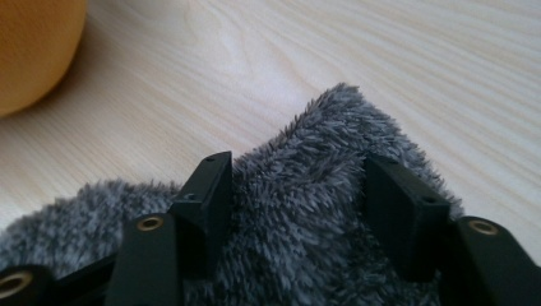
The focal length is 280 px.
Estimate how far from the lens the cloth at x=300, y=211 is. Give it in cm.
8.6

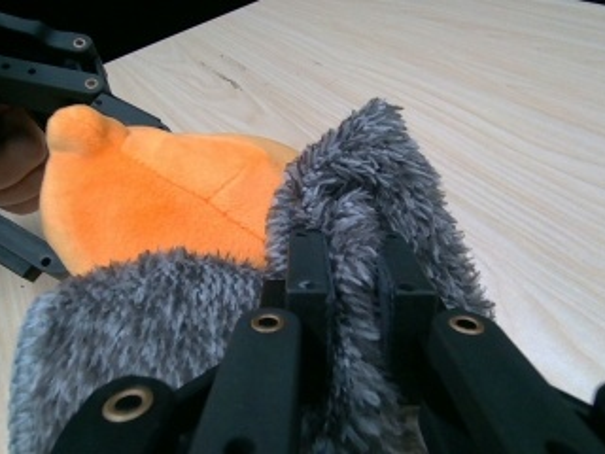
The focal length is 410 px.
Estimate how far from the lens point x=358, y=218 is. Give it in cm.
10.1

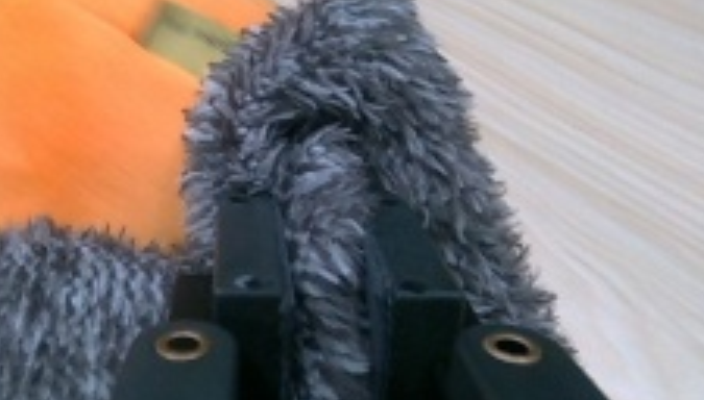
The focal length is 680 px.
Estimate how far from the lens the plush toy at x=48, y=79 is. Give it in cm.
13.5

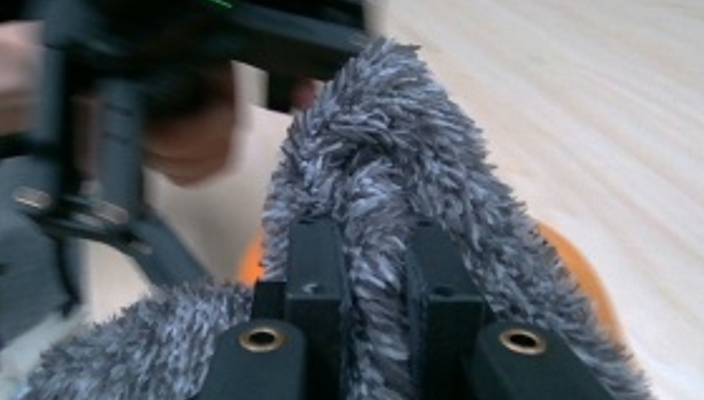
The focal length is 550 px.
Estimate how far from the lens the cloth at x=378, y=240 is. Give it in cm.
9.4

